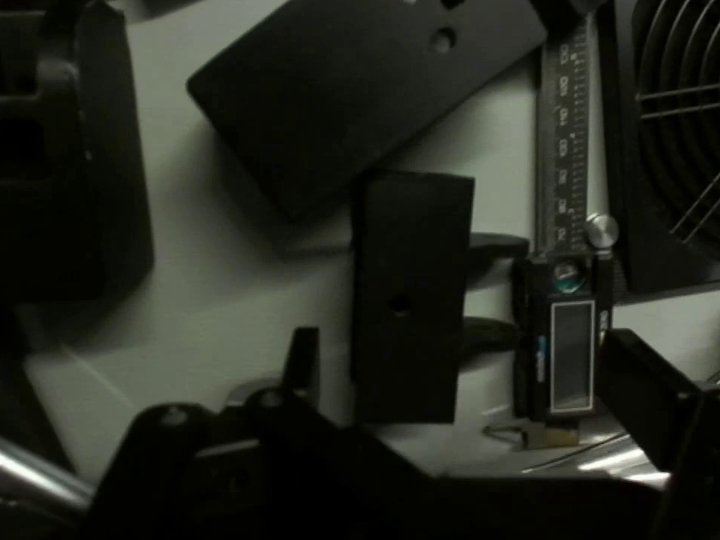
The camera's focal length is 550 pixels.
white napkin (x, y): White napkin not visible.
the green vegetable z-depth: Green vegetable not found.
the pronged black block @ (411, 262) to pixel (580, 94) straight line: 7.9 cm.
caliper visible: Yes.
